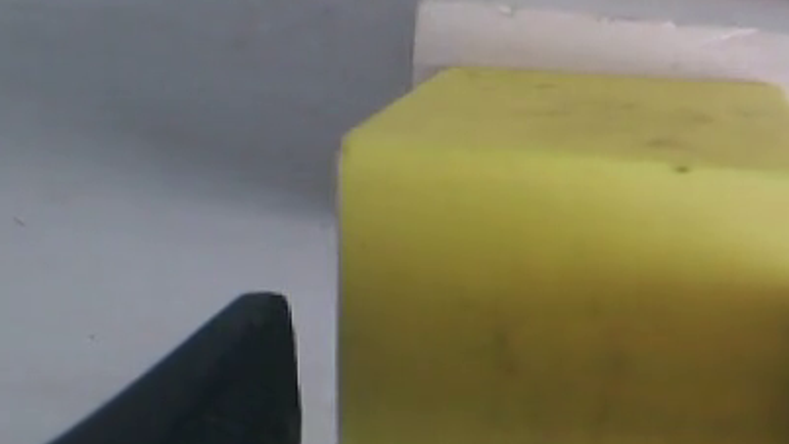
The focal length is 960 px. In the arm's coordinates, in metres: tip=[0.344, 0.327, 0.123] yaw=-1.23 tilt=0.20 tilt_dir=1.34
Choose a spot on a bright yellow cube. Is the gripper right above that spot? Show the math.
Bright yellow cube: pixel (584, 257)
Spot straight below the gripper: (552, 356)
Error right in the picture ~ 0.003 m
Error up in the picture ~ 0.013 m
Picture right, in the arm's axes = (cos(yaw), sin(yaw)) = (cos(-1.23), sin(-1.23)) = (0.334, -0.942)
Picture up, in the arm's axes = (-sin(yaw), cos(yaw)) = (0.942, 0.334)
Move = error right * picture right + error up * picture up = 0.003 * (0.334, -0.942) + 0.013 * (0.942, 0.334) = (0.013, 0.002) m
Goal = tip + move = (0.344, 0.327) + (0.013, 0.002) = (0.357, 0.329) m
Length of the move = sqrt(0.013**2 + 0.002**2) = 0.013 m
Lined up (within 0.02 m)? 0.013 < 0.02, so yes
